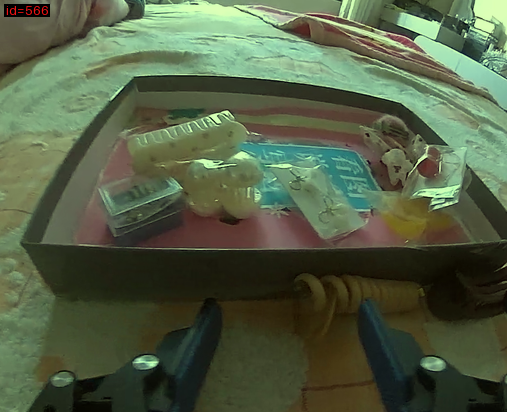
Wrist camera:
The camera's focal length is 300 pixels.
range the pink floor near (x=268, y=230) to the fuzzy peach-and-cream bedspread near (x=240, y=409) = 10.3 centimeters
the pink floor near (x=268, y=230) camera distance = 17.6 centimeters
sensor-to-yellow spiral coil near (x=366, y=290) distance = 12.4 centimeters
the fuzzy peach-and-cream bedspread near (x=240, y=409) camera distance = 9.8 centimeters
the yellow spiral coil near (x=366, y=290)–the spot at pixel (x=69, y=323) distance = 14.2 centimeters
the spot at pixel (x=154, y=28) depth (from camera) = 69.8 centimeters
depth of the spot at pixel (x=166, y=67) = 41.7 centimeters
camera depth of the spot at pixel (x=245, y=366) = 11.3 centimeters
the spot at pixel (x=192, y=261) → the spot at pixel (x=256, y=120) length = 20.7 centimeters
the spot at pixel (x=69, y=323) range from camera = 11.6 centimeters
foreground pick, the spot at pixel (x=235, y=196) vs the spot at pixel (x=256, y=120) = the spot at pixel (x=235, y=196)
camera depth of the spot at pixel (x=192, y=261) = 11.4 centimeters
